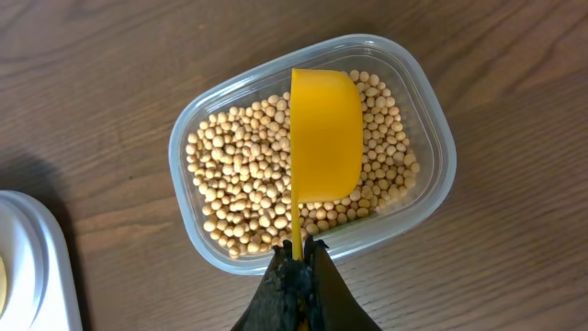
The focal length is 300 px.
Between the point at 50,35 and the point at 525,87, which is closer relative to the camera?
the point at 525,87

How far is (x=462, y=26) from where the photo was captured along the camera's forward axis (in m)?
0.238

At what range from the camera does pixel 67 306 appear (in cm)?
24.5

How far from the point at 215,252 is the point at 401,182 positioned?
122 mm

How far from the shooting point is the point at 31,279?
23.6 centimetres

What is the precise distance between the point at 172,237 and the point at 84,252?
0.088 metres

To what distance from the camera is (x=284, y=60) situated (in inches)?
7.05

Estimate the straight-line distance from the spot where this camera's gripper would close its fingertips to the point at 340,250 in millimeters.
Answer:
73

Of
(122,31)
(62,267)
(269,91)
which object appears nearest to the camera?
(269,91)

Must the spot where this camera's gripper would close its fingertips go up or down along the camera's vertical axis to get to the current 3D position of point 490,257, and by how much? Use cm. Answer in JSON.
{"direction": "down", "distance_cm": 3.2}

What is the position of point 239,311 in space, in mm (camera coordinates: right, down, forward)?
(-42, 118, 239)

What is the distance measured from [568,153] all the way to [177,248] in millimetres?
308

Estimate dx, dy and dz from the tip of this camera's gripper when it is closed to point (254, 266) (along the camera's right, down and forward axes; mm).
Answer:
(-20, 23, 74)

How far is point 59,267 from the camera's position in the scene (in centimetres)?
25.0

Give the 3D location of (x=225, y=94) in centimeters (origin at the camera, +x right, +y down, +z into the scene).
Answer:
(-4.1, -4.3, 18.5)

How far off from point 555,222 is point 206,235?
23.7 centimetres

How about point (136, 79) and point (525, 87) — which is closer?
point (525, 87)

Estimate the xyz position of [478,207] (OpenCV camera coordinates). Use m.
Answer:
(0.137, 0.032, 0.217)

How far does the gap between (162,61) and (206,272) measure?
0.648 ft

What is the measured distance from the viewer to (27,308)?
0.770 ft

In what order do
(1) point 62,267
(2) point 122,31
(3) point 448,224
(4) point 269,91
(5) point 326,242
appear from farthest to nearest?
(2) point 122,31 > (1) point 62,267 > (3) point 448,224 > (4) point 269,91 > (5) point 326,242

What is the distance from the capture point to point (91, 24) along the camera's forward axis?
0.302 meters

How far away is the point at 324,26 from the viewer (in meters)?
0.256

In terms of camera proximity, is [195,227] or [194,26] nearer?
[195,227]

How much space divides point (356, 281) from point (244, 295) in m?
0.090

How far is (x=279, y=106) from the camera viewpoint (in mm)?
203

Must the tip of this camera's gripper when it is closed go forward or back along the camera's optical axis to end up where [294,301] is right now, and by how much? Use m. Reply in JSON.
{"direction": "back", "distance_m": 0.027}
